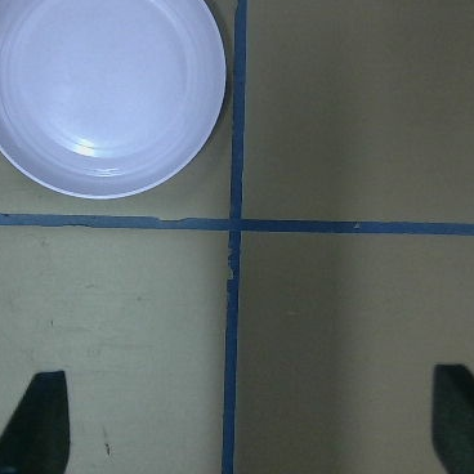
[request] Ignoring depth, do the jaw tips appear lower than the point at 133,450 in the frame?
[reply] No.
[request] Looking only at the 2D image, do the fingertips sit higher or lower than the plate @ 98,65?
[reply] In the 2D image, the fingertips appear lower than the plate @ 98,65.
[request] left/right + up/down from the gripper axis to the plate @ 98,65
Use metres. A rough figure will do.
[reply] You'd move 0.10 m left and 0.10 m up.
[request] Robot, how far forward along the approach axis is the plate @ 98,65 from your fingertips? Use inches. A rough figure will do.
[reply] 14 in ahead.
